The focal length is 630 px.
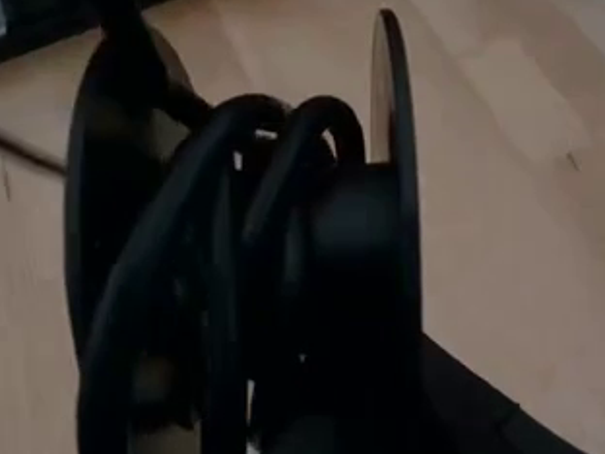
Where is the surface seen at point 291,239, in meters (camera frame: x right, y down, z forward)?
(-0.002, 0.002, 0.099)

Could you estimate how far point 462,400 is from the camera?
0.075m

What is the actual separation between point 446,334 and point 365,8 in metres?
0.251

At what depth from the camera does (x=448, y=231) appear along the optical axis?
0.352 metres

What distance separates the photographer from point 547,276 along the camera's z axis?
1.083 feet

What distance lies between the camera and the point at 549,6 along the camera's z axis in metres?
0.427

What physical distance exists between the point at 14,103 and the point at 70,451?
10.00 inches

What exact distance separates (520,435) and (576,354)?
0.889ft

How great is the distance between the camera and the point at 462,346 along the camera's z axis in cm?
31.8

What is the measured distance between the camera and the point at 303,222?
99 millimetres

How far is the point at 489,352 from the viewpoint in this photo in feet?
1.031

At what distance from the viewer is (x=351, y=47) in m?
0.434

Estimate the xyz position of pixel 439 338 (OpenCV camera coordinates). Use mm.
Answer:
(72, 58, 322)

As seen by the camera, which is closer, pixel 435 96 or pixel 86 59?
pixel 435 96

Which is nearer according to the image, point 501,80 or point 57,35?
point 501,80

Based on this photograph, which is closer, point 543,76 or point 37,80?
point 543,76

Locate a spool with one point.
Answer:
(239,282)

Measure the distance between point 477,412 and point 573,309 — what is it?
27.7 cm
